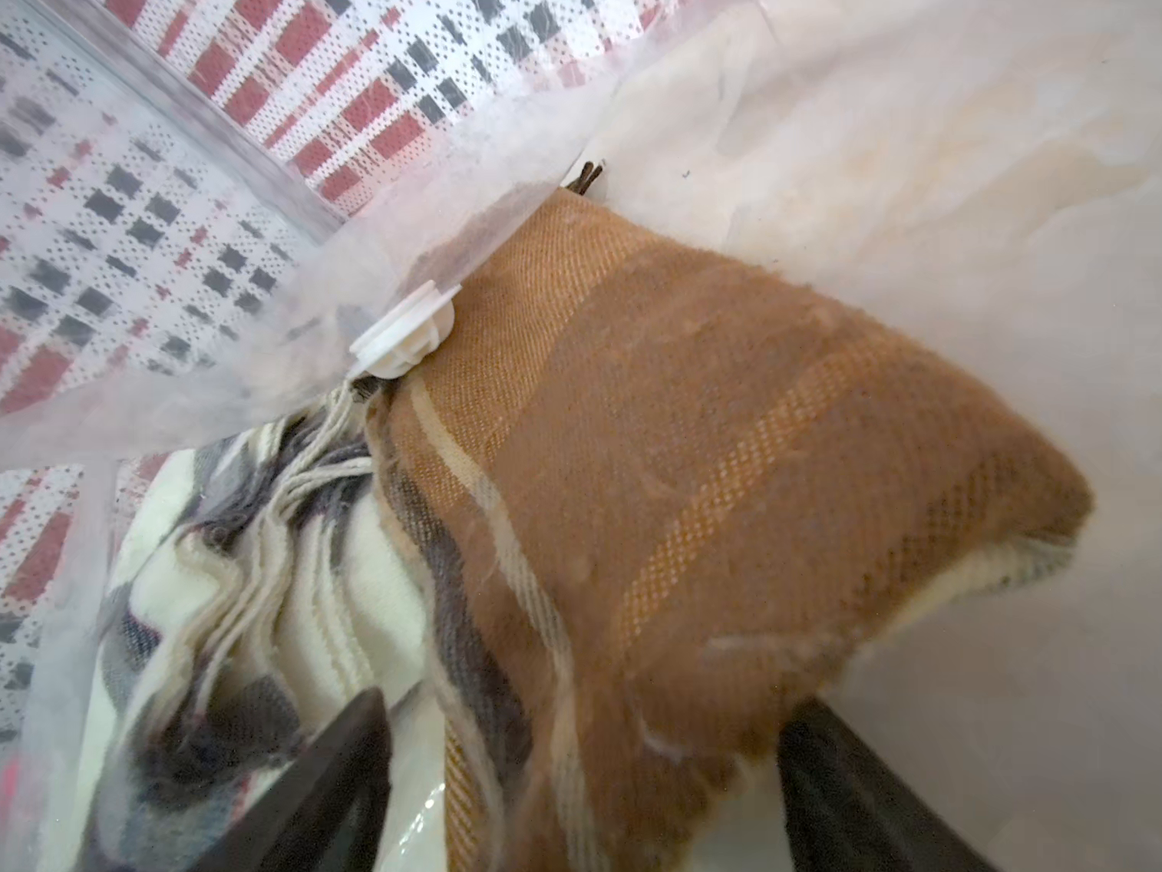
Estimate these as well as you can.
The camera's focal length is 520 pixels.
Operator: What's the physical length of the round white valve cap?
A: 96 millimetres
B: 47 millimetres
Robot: B
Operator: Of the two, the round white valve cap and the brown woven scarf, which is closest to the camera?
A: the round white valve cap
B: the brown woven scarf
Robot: B
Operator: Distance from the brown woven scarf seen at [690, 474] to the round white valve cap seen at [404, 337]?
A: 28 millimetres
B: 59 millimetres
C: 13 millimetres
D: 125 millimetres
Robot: D
